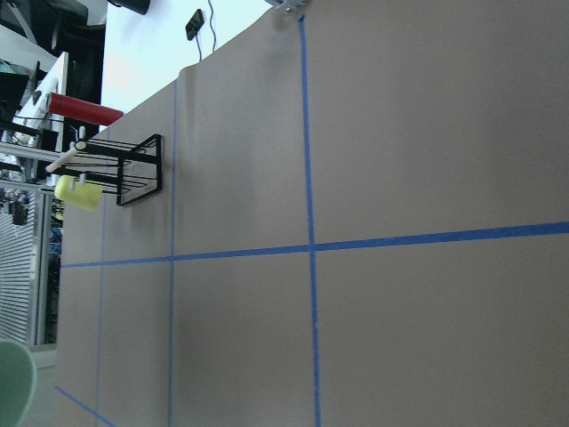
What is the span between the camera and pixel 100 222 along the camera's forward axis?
1.15 metres

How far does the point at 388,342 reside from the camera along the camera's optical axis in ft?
1.52

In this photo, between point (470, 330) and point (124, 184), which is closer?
point (470, 330)

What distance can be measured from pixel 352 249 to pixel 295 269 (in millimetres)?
103

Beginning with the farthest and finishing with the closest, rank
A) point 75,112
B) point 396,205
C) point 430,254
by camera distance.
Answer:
point 75,112 → point 396,205 → point 430,254

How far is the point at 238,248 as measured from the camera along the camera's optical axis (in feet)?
2.23

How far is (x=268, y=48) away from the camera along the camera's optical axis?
2.201ft

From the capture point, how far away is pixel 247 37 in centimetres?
71.8

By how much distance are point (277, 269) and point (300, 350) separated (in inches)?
4.60

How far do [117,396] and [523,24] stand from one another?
1.05m

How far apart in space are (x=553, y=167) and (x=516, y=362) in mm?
177

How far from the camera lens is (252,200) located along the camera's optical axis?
2.181ft

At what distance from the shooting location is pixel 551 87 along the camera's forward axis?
368 mm

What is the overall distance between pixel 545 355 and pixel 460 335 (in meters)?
0.07

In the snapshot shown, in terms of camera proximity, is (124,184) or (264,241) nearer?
(264,241)

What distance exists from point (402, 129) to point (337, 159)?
9.8 cm

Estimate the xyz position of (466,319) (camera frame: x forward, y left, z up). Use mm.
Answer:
(404, -179, -106)

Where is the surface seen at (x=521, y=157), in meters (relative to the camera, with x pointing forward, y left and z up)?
(0.382, -0.221, 0.051)

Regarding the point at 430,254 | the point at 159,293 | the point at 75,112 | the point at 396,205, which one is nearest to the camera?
the point at 430,254

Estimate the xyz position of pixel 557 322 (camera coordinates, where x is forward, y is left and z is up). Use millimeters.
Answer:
(349, -233, -94)

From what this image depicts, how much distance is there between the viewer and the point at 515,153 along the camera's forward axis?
38.6cm

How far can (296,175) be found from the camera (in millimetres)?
596

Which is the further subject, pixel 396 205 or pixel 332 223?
pixel 332 223
